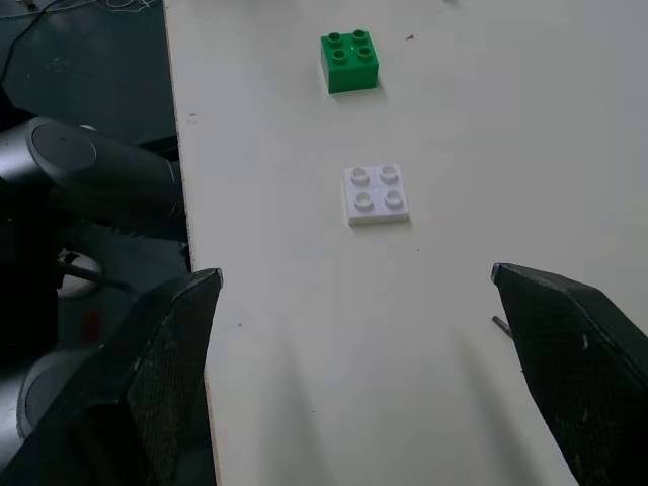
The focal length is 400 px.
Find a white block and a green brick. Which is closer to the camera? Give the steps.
White block: at (375, 189), depth ~ 21.4 cm
Green brick: at (349, 60), depth ~ 24.3 cm
Compare the depths: 21.4 < 24.3
Answer: white block
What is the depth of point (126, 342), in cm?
6.4
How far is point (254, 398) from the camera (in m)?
0.175
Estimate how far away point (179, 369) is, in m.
0.073
